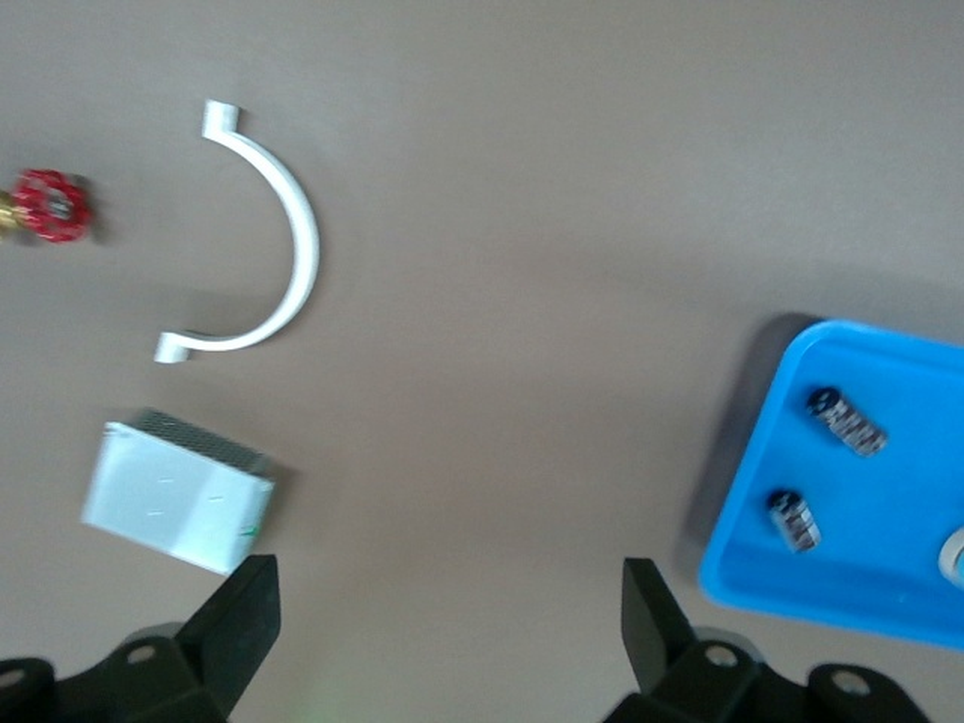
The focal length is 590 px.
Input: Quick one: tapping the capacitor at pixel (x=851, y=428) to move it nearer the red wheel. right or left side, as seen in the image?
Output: right
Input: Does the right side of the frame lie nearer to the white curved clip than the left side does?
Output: no
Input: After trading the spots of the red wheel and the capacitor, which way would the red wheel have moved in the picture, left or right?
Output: right
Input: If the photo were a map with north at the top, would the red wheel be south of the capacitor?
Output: no
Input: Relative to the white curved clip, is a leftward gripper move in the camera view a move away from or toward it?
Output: toward
